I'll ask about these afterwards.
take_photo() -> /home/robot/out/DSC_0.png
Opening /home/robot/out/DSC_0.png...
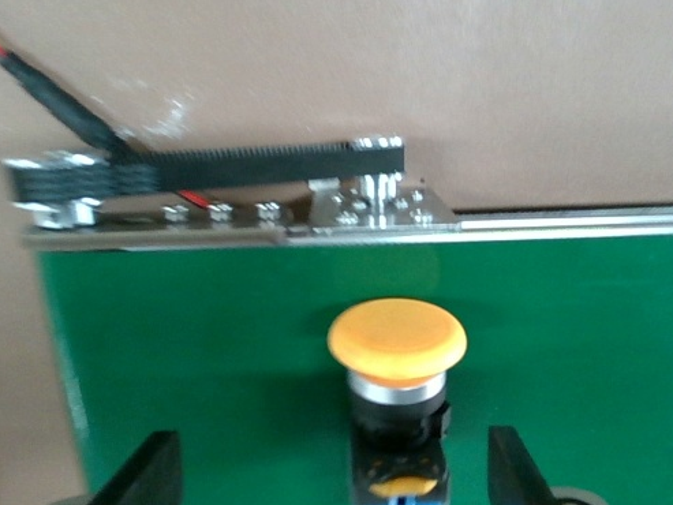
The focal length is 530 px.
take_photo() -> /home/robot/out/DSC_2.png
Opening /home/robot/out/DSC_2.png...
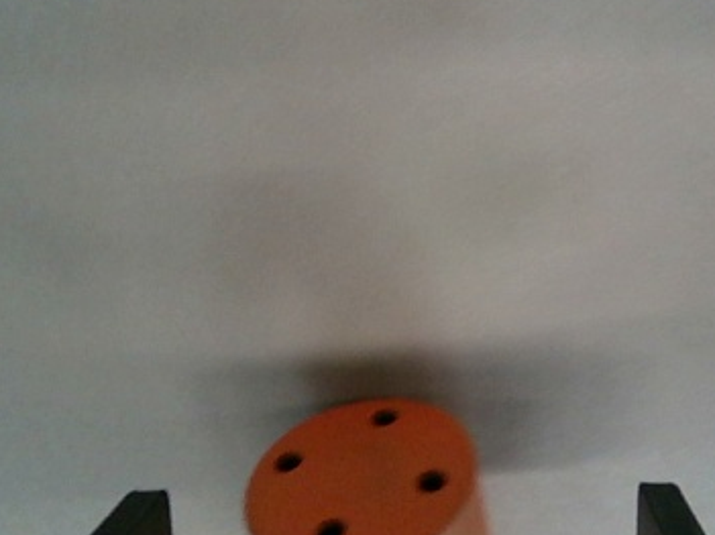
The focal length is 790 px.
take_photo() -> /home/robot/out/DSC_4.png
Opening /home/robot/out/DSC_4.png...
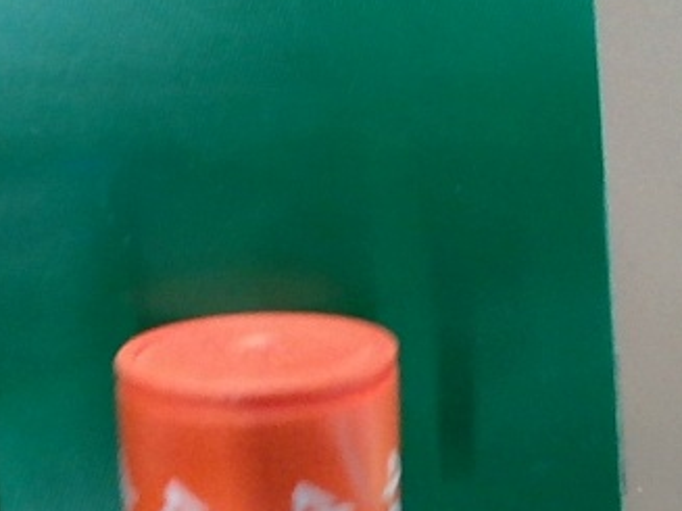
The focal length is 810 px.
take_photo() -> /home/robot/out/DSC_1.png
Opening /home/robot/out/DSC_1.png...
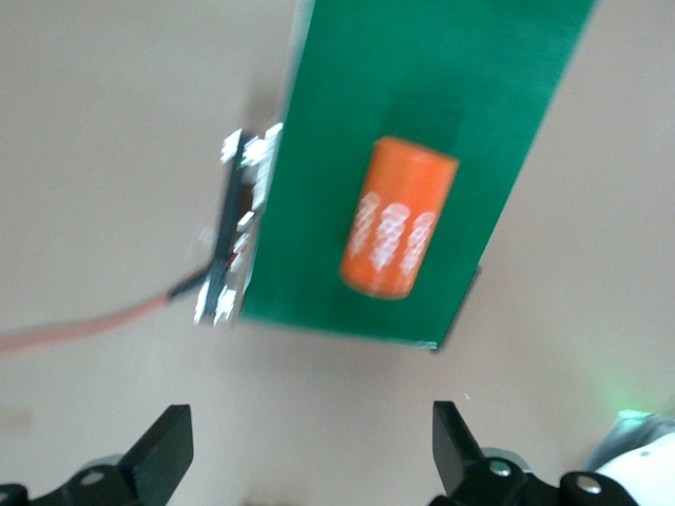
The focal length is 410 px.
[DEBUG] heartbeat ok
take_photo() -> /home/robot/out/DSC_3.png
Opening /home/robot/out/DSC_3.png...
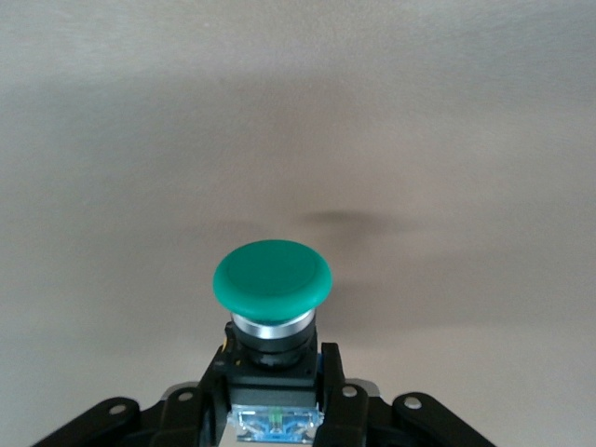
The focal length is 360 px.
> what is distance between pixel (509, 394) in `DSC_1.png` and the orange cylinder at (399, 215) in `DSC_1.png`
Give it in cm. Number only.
31.3
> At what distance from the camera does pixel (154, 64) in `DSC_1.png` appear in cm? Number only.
26.0
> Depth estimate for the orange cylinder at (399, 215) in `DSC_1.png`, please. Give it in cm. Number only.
22.1
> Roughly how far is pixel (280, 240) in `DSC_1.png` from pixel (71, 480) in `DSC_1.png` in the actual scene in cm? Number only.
16.6
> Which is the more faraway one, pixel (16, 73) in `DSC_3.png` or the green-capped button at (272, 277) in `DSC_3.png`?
pixel (16, 73) in `DSC_3.png`
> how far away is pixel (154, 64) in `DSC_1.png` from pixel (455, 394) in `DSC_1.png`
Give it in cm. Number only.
39.5
